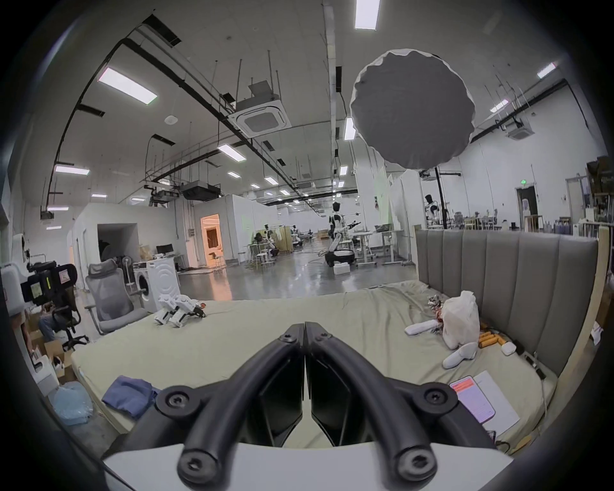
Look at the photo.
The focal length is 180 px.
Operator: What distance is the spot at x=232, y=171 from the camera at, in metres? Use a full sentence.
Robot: The camera is separated from the spot at x=232, y=171 by 7.57 m.
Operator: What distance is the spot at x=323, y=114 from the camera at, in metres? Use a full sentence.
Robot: The camera is separated from the spot at x=323, y=114 by 5.40 m.
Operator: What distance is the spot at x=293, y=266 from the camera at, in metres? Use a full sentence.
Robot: The camera is separated from the spot at x=293, y=266 by 5.26 m.
